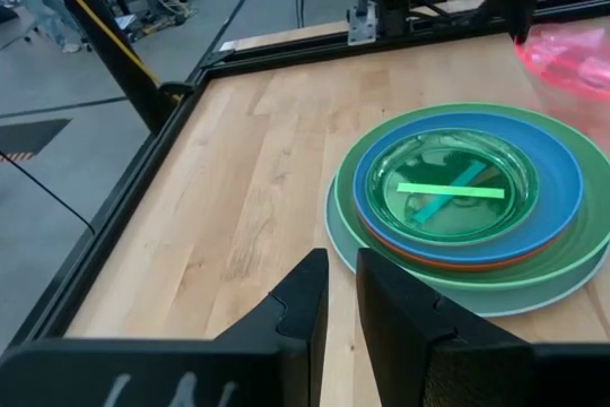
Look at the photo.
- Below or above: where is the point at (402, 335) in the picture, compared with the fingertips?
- Below
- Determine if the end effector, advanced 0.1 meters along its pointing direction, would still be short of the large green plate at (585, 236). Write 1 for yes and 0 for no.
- 1
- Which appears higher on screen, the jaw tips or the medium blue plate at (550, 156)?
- The medium blue plate at (550, 156)
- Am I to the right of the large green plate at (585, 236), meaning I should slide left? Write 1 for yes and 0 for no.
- 0
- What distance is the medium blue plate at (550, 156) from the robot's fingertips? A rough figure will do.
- About 0.32 meters
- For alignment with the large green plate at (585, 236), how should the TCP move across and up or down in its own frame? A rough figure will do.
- 0.21 meters right, 0.07 meters down
